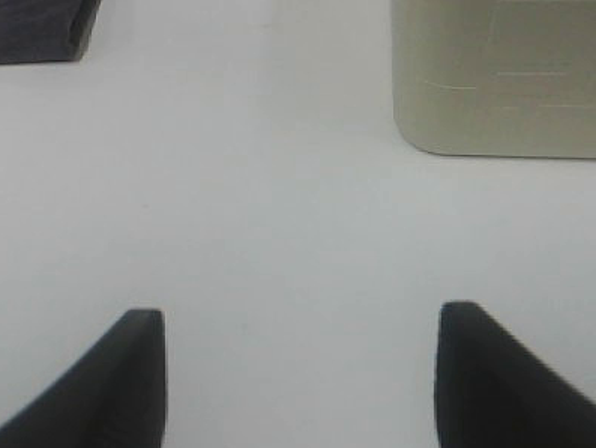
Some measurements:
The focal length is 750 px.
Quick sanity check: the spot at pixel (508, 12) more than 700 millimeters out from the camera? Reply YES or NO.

NO.

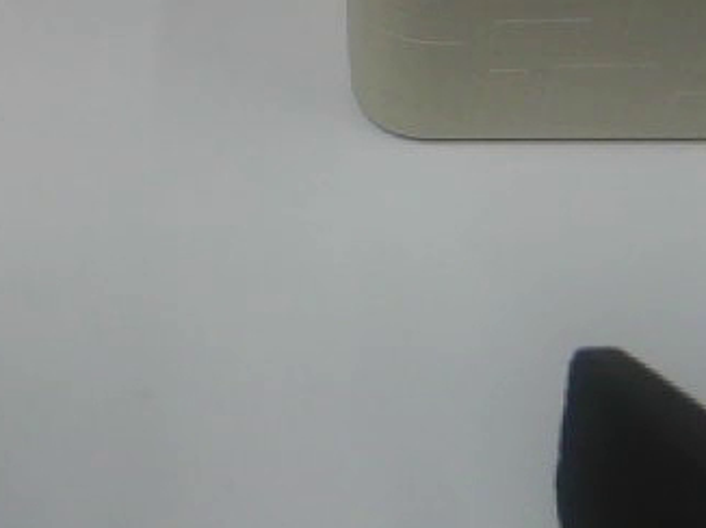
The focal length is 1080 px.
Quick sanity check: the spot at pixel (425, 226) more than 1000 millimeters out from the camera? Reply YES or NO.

NO.

